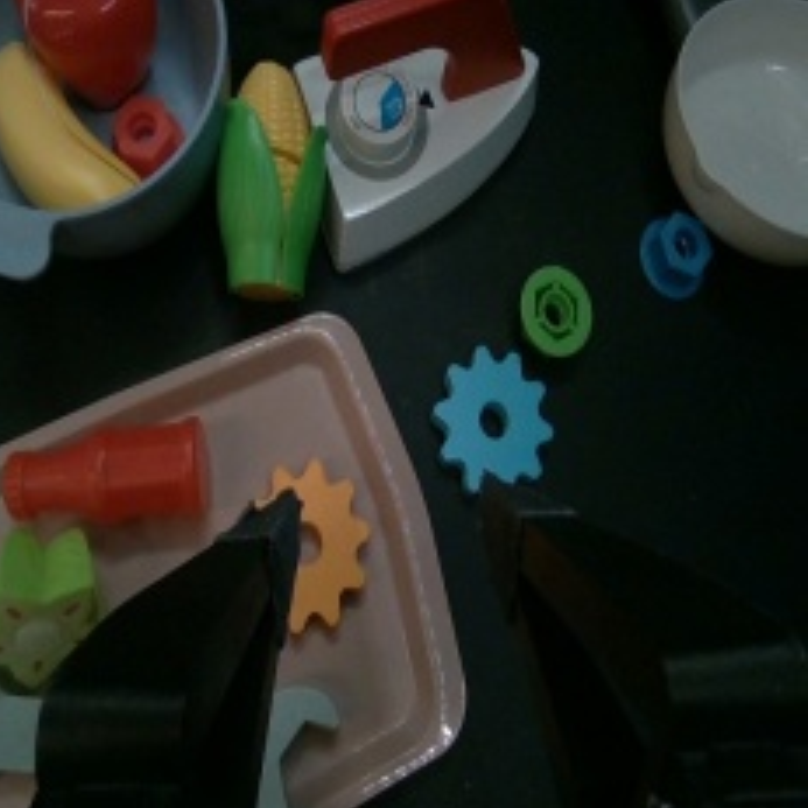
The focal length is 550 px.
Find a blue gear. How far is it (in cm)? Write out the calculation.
Pixel: (491, 417)
Edge pixels: (439, 428), (541, 404)
Size in pixels = √((541 - 439)² + (428 - 404)²) = 105 px
Real size ≈ 4.8 cm
Distance from the camera = focal length × real size / size in pixels = 550 × 4.8 / 105 = 25.1 cm
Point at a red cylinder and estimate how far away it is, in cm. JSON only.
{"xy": [110, 473], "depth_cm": 20.9}
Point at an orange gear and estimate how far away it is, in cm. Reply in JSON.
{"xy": [327, 550], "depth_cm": 22.6}
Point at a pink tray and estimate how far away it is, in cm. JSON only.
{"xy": [386, 715], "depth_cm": 22.3}
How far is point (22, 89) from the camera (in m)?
0.231
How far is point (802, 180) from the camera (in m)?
0.286
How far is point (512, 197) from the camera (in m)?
0.277
